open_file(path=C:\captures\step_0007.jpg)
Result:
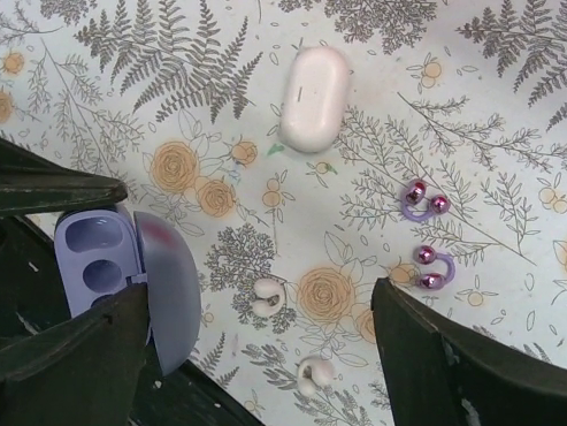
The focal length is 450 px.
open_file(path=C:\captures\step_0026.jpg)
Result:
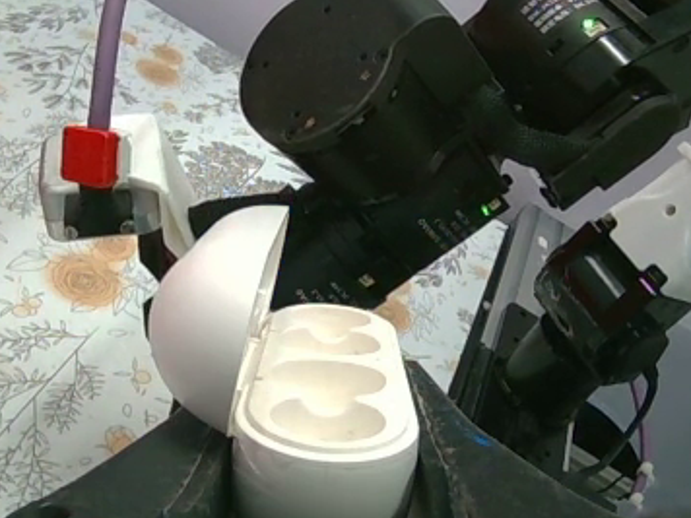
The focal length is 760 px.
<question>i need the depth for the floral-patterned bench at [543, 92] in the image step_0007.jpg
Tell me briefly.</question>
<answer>Roughly 28.3 cm from the viewpoint.</answer>
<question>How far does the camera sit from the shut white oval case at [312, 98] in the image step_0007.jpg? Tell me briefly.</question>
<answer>Approximately 29.2 cm.</answer>
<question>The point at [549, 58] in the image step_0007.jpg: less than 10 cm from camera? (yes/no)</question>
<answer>No.</answer>
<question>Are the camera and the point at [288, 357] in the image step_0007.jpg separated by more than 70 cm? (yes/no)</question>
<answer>No.</answer>
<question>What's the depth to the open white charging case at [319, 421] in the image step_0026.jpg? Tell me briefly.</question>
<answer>I'd estimate 9.4 cm.</answer>
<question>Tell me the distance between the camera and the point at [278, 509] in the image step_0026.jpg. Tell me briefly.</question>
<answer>It's 8.9 cm away.</answer>
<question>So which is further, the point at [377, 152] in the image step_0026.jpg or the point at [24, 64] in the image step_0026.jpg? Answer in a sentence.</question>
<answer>My answer is the point at [24, 64] in the image step_0026.jpg.</answer>
